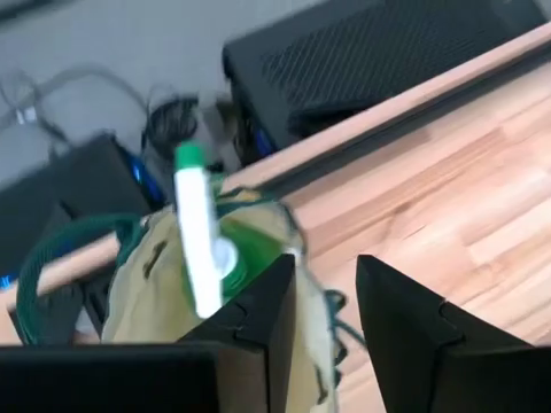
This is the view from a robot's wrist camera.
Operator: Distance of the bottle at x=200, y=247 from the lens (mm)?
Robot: 202 millimeters
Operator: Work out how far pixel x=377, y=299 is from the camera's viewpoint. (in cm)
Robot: 8.4 centimeters
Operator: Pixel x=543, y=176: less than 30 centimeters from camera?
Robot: No
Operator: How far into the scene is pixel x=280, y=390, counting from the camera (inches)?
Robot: 3.0 inches
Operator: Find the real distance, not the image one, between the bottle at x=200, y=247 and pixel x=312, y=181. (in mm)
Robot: 195 millimeters
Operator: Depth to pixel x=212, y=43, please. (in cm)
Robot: 127.4 centimeters
